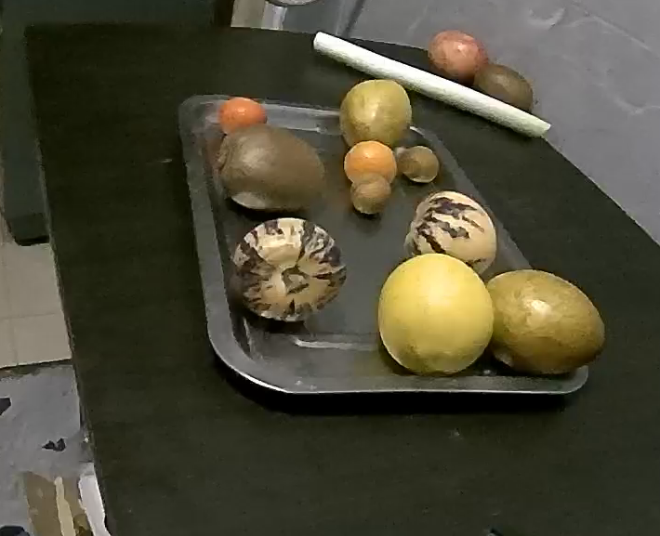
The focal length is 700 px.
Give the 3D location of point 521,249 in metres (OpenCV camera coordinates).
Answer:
(0.134, -0.015, 0.475)

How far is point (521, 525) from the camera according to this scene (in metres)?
0.279

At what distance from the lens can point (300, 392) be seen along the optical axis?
29.1cm

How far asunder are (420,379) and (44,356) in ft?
3.555

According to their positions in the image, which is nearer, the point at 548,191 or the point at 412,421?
the point at 412,421

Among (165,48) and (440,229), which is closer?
(440,229)

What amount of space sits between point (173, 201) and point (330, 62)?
0.327 metres

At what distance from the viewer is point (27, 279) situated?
4.528 ft

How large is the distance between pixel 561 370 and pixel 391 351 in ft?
0.303

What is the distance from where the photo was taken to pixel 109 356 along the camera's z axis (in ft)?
0.985

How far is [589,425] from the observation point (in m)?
0.344

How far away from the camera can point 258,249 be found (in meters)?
0.318

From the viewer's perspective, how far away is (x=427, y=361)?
12.53 inches

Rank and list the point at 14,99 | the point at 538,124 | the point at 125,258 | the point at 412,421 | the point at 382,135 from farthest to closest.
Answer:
1. the point at 14,99
2. the point at 538,124
3. the point at 382,135
4. the point at 125,258
5. the point at 412,421

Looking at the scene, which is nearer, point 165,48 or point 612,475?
point 612,475

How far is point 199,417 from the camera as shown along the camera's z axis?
28.5cm

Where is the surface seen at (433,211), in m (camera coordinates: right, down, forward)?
(0.058, -0.032, 0.386)

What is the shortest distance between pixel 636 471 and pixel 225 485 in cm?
21.3

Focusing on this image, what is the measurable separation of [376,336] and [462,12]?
556 mm

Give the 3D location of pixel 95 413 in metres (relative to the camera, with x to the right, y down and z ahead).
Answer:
(-0.097, 0.059, 0.271)

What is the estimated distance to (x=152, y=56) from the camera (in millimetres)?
601

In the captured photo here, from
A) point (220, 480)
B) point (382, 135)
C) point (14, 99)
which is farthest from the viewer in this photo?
point (14, 99)

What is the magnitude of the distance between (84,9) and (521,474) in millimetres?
1218
